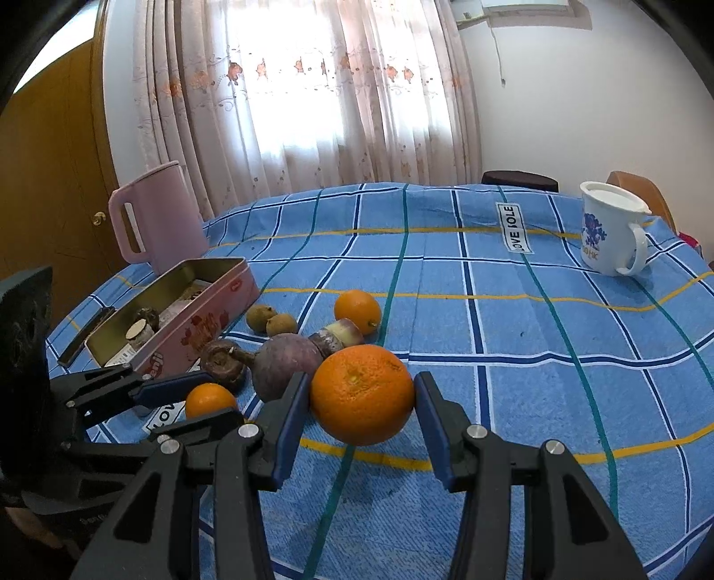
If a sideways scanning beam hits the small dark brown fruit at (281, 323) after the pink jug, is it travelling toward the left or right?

Right.

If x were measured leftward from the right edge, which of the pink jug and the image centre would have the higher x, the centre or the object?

The object.

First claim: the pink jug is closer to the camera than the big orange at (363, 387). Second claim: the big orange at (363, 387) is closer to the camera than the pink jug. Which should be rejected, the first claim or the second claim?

The first claim.

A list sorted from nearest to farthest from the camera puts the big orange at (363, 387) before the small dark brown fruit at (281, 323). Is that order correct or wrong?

Correct.

